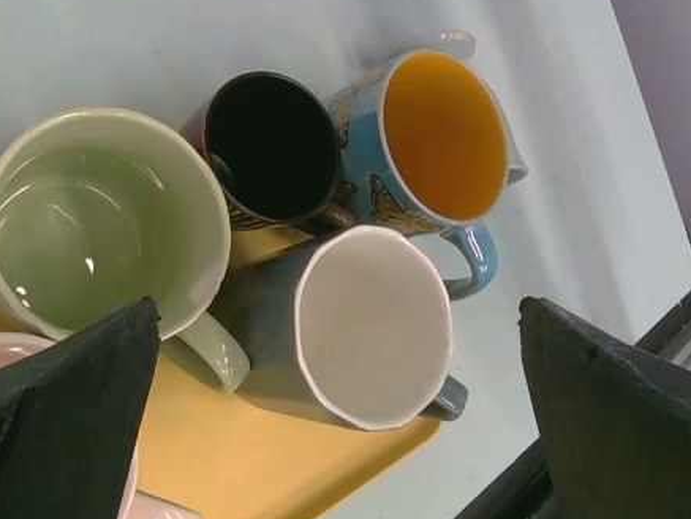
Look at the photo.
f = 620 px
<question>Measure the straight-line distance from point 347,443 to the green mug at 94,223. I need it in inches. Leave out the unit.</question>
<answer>7.5</answer>
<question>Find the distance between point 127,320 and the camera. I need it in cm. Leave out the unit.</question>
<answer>13.1</answer>
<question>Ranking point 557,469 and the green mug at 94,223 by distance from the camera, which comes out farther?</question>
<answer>green mug at 94,223</answer>
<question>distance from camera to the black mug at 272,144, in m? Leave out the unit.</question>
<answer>0.294</answer>
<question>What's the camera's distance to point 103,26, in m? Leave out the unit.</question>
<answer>0.313</answer>
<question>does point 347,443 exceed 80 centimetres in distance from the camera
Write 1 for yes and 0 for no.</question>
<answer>0</answer>
